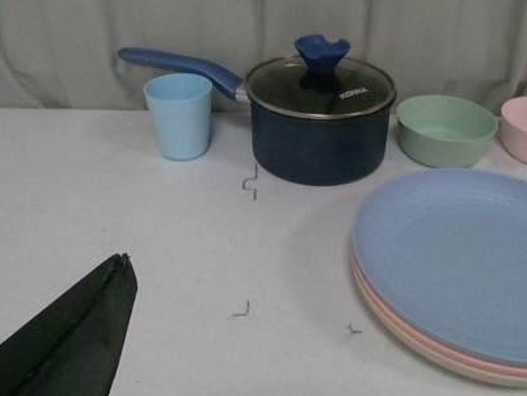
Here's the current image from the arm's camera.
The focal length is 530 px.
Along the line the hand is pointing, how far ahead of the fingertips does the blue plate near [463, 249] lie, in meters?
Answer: 0.286 meters
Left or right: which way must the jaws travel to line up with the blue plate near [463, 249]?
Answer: right
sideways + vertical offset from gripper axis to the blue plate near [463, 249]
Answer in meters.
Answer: 0.149 meters to the right and 0.246 meters down
